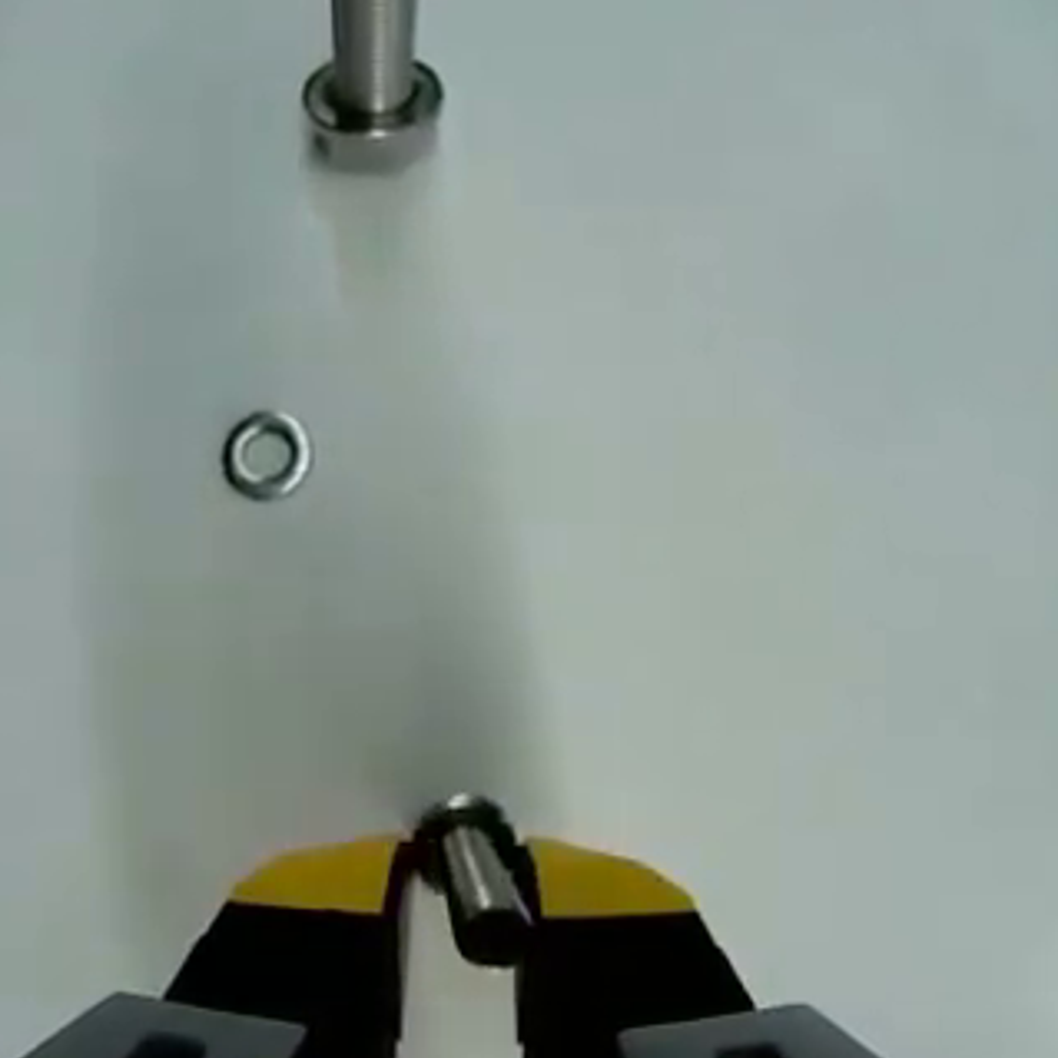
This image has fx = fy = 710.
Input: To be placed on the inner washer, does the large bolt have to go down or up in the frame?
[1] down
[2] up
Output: 1
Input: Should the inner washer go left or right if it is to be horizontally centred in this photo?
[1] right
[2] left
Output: 1
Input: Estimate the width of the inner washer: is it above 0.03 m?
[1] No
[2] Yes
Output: 1
